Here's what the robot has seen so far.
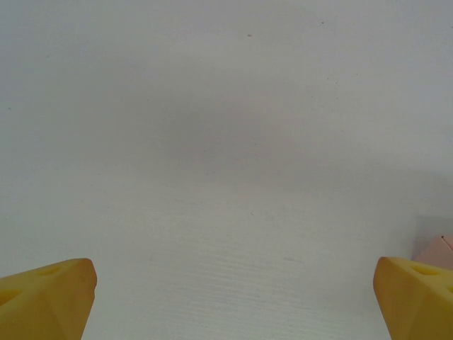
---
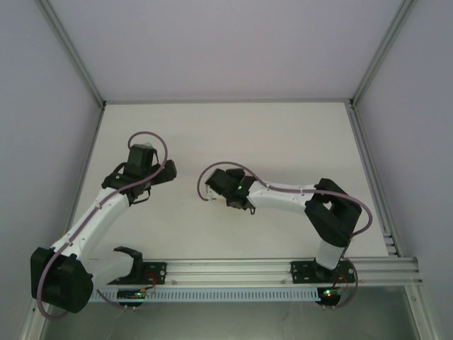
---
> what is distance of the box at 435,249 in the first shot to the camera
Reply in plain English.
I'd estimate 24.7 centimetres.
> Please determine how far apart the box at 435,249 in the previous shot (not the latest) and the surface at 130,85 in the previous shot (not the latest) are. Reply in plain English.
Estimated: 31.0 centimetres.
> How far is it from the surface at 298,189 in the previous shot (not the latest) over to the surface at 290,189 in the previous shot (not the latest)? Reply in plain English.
My estimate is 0.8 centimetres.
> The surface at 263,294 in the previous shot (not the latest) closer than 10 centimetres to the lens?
No
